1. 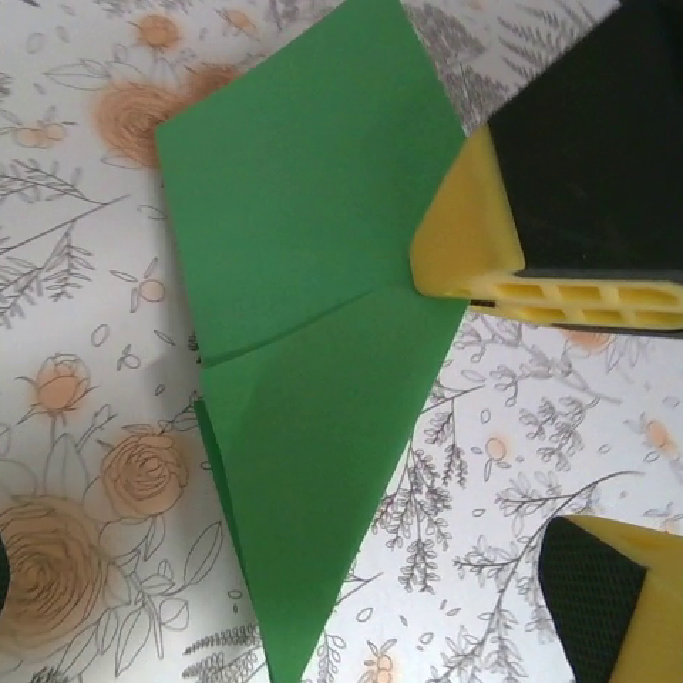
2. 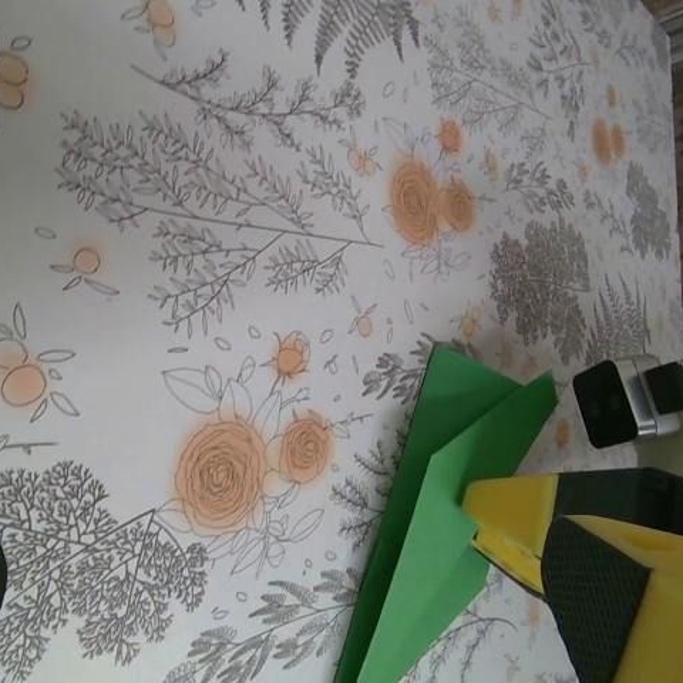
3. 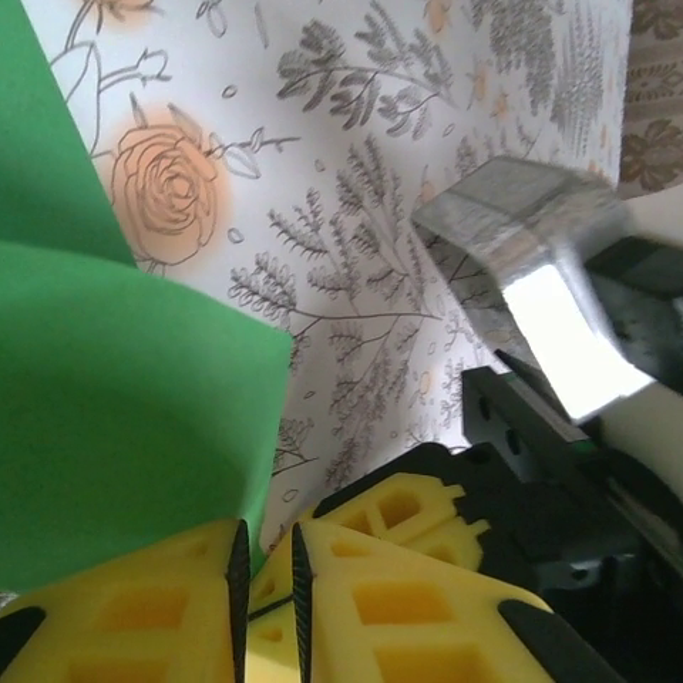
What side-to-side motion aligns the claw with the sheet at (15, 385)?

Left by 0.039 m.

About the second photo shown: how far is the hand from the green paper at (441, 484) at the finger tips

0.182 m.

